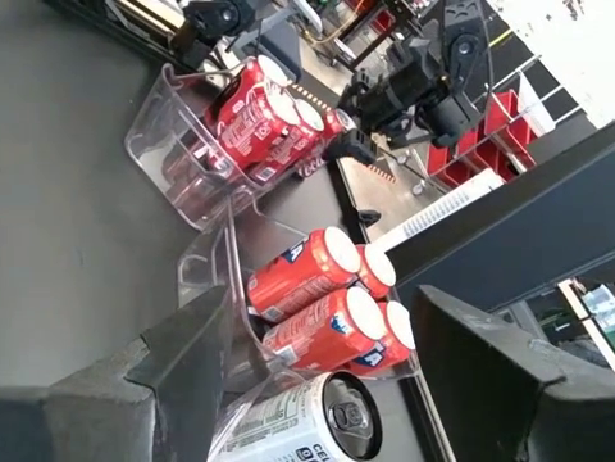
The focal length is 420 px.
What is the depth value of pixel column 420, row 196?
(A) 82.8 inches
(B) 169.6 inches
B

Pixel column 221, row 307 — depth?
(A) 3.5 inches
(B) 7.7 inches
A

I need the actual distance from pixel column 221, row 307 to pixel column 610, row 105, not the on-screen one.
(A) 100.9 inches
(B) 201.2 inches
B

